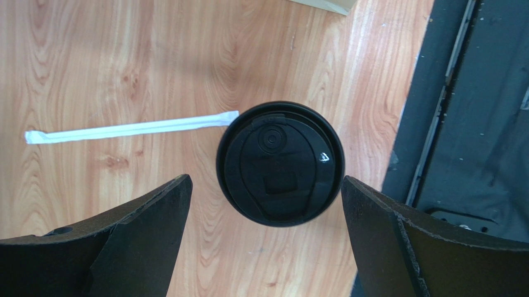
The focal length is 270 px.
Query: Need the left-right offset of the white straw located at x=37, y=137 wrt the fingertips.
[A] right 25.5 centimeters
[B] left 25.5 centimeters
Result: B
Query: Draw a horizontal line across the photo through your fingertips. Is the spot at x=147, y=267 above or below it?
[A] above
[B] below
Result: B
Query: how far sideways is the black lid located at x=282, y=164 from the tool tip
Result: right 0.9 centimeters
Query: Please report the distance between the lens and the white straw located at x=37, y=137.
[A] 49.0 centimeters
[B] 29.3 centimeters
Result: B
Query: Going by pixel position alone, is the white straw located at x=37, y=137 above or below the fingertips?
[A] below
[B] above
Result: B
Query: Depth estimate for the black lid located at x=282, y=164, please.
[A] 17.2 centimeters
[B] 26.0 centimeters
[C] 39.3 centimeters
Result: A
